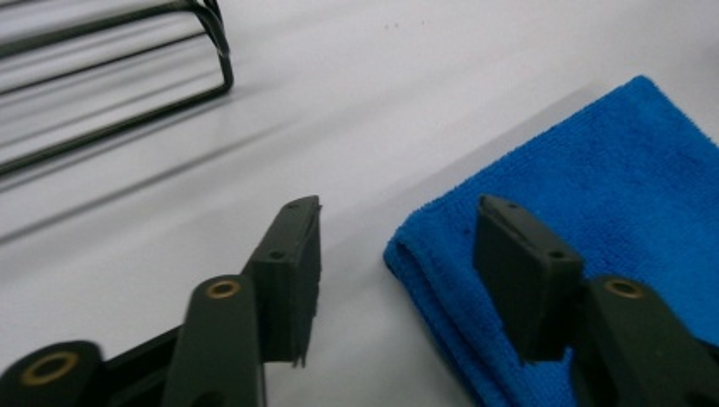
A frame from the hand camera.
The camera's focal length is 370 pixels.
Distance, the cloth located at (541, 195) to pixel (618, 379) in centimeters? Answer in a sentence.
The cloth located at (541, 195) and pixel (618, 379) sit about 8.7 centimetres from each other.
Distance, pixel (204, 241) to pixel (451, 209) in centimeters? Answer in a sentence.
Pixel (204, 241) and pixel (451, 209) sit about 8.5 centimetres from each other.
Distance, pixel (317, 122) to pixel (443, 172) in centimeters? Answer in a sentence.
Pixel (317, 122) and pixel (443, 172) sit about 5.7 centimetres from each other.
Distance, pixel (672, 211) to pixel (636, 21) in centimeters? Answer in a sentence.
Pixel (672, 211) and pixel (636, 21) sit about 13.9 centimetres from each other.
What distance is the cloth located at (541, 195) from the camera at in centimeters? Answer in a sentence.
From where the picture was taken, the cloth located at (541, 195) is about 12.9 centimetres away.
nearer the camera? pixel (451, 209) or pixel (618, 379)
Answer in a sentence.
Of pixel (451, 209) and pixel (618, 379), the one in front from the camera's view is pixel (618, 379).
Is distance camera to pixel (443, 172) smaller than 7 centimetres? (yes/no)
no
